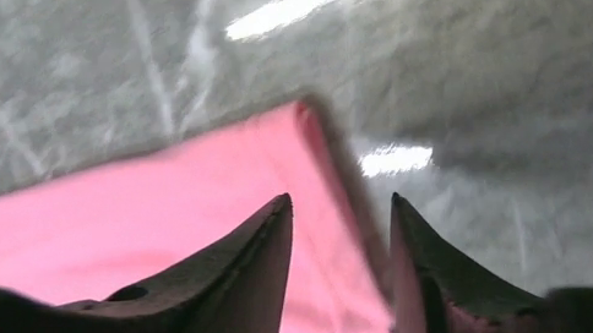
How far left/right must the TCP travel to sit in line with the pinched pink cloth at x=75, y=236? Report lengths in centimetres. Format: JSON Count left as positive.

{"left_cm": 14.7}

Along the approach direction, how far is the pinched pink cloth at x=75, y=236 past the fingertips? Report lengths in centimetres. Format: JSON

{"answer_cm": 4.6}

